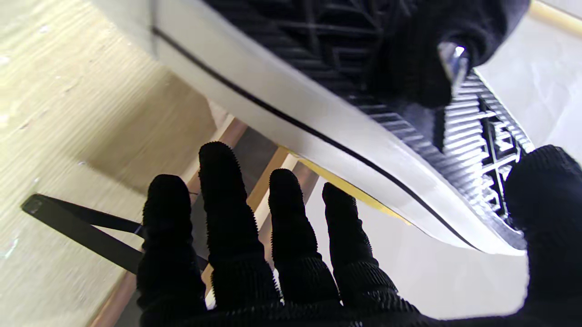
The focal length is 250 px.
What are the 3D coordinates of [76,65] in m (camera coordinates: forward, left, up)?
(0.183, 0.166, 0.072)

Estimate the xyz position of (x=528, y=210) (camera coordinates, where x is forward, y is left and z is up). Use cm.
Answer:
(5.6, -5.3, -1.1)

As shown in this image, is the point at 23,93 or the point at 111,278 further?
the point at 111,278

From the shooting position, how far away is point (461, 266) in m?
0.450

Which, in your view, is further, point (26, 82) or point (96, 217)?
point (96, 217)

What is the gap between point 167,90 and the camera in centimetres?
29.5

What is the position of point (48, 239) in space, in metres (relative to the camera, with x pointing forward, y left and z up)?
(0.234, 0.239, -0.075)

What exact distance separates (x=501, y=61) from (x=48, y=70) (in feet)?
2.814

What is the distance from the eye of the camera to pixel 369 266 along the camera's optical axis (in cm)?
10.1

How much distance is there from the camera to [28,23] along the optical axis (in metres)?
0.144

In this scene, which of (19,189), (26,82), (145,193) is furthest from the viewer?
(145,193)

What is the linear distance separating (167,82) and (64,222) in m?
0.172

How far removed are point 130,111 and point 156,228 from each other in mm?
217

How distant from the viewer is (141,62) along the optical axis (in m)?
0.239

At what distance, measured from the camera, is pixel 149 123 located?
0.957 feet

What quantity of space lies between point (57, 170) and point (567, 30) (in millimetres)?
1149

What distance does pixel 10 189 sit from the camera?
18.0cm

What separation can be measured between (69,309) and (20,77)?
316 mm

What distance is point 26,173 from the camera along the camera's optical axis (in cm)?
18.6

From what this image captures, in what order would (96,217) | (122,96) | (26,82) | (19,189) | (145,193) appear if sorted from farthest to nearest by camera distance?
(145,193)
(96,217)
(122,96)
(19,189)
(26,82)

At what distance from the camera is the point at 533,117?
1.888 ft

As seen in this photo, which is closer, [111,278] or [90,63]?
[90,63]

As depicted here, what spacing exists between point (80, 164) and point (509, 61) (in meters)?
0.891
